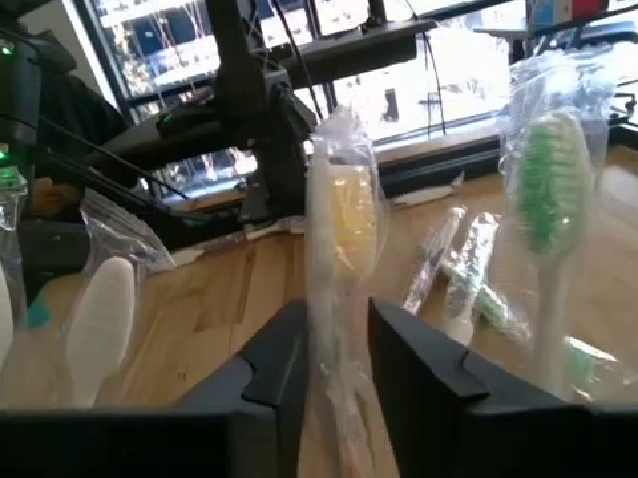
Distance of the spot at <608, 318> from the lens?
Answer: 0.26 metres.
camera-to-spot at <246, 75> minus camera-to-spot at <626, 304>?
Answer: 0.16 metres.
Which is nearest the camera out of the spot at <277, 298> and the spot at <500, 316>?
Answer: The spot at <500, 316>.
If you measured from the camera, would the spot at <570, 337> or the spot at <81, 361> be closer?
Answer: The spot at <81, 361>.
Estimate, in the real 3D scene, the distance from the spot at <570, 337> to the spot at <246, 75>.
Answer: 0.35 metres.
